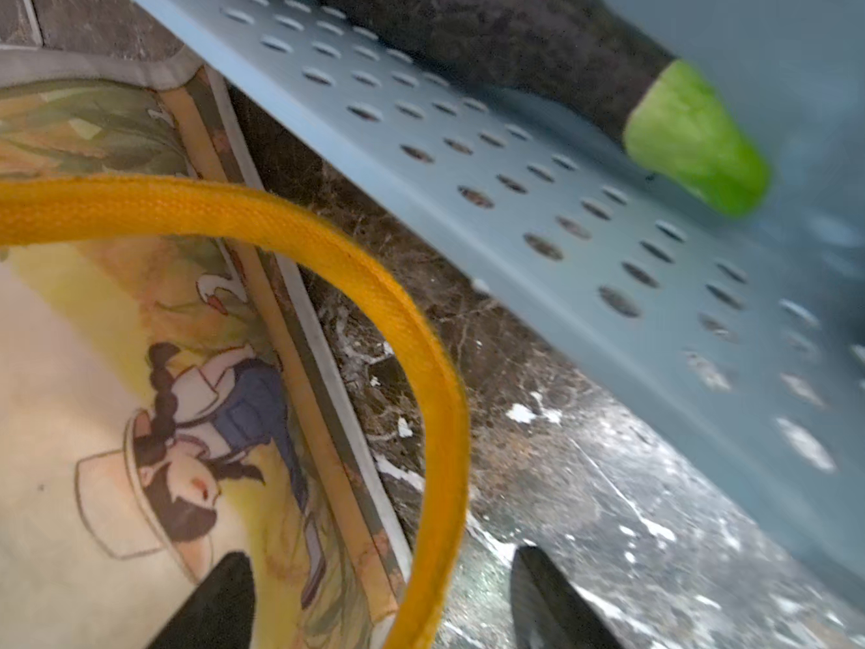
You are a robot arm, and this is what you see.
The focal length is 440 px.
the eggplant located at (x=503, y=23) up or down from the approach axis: up
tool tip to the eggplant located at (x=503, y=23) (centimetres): 12.3
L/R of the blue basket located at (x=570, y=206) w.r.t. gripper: right
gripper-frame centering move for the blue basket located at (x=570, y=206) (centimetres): right 4.1 / up 6.6
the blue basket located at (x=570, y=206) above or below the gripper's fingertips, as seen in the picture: above
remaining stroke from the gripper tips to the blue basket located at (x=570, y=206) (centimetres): 3.1
